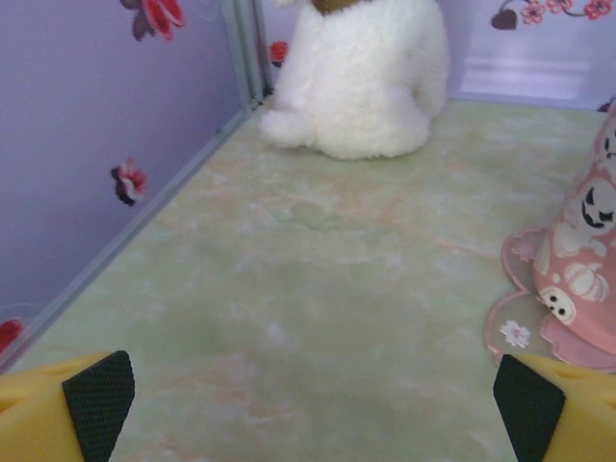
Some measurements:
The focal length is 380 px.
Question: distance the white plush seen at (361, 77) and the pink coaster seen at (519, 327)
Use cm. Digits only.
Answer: 19.3

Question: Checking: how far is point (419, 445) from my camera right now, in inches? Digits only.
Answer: 6.5

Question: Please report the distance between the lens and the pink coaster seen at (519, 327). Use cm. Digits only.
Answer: 19.9

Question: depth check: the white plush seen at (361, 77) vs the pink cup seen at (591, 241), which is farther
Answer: white plush

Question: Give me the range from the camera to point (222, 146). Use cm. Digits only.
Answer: 35.9

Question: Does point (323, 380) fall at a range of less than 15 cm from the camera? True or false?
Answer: false

